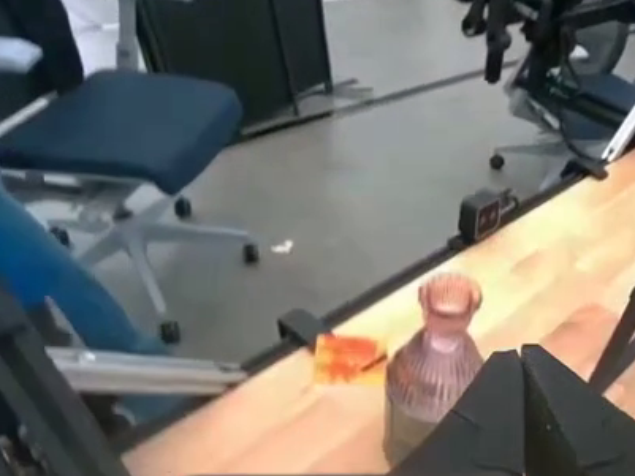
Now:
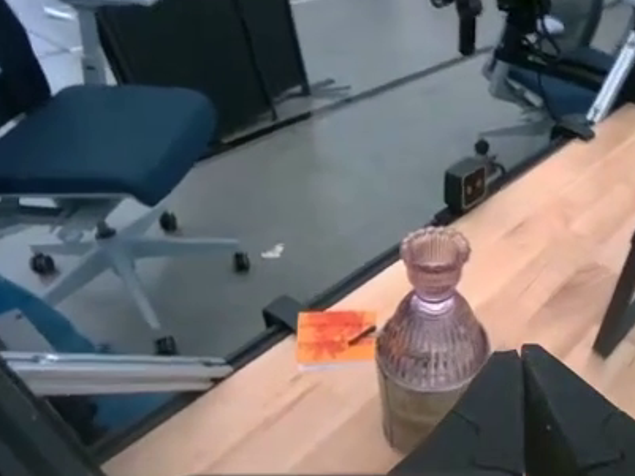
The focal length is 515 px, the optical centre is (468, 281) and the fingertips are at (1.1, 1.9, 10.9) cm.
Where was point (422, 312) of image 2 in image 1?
[432, 349]
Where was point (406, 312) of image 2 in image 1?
[417, 346]
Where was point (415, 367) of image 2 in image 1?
[421, 396]
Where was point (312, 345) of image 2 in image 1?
[328, 367]
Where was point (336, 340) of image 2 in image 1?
[350, 365]
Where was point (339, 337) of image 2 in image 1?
[353, 362]
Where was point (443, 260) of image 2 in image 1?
[457, 307]
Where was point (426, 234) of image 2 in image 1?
[443, 280]
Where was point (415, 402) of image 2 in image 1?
[418, 429]
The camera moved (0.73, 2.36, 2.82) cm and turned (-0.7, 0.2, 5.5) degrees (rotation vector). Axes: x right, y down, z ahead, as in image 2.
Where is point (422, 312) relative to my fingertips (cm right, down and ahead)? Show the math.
Same point in image 1: (432, 349)
Lens distortion: small
With the camera's turn undone = (432, 349) rotated by (0.7, -0.2, -5.5) degrees = (437, 346)
Disparity in y = 346 - 312 = 34 px
Pixels from centre = 346 - 281 = 65 px
Depth = (focal length * move down - pixels from centre * move ahead) / disparity = (515 * 2.36 - 65 * 2.82) / 34 = (1215.4 - 183.3) / 34 = 1032.1 / 34 = 30.4 cm
Right of the camera = (x - centre x) * depth / focal length = (422 - 468) * 30.4 / 515 = -2.7 cm
Down from the camera = (y - centre y) * depth / focal length = (312 - 281) * 30.4 / 515 = 1.8 cm
Offset = (right, down, depth) - fingertips = (-2.7, 1.8, 30.4) - (1.1, 1.9, 10.9) = (-3.8, -0.1, 19.5) cm
Would closing now pinch that exact spot? no
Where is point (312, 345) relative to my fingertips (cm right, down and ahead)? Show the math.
Same point in image 1: (328, 367)
Lens distortion: small
With the camera's turn undone = (328, 367) rotated by (0.7, -0.2, -5.5) degrees = (335, 374)
Disparity in y = 374 - 345 = 29 px
Pixels from centre = 374 - 281 = 93 px
Depth = (focal length * move down - pixels from centre * move ahead) / disparity = (515 * 2.36 - 93 * 2.82) / 29 = (1215.4 - 262.26) / 29 = 953.14 / 29 = 32.9 cm
Right of the camera = (x - centre x) * depth / focal length = (312 - 468) * 32.9 / 515 = -10.0 cm
Down from the camera = (y - centre y) * depth / focal length = (345 - 281) * 32.9 / 515 = 4.1 cm
Offset = (right, down, depth) - fingertips = (-10.0, 4.1, 32.9) - (1.1, 1.9, 10.9) = (-11.1, 2.2, 22.0) cm
Would closing now pinch that exact spot? no
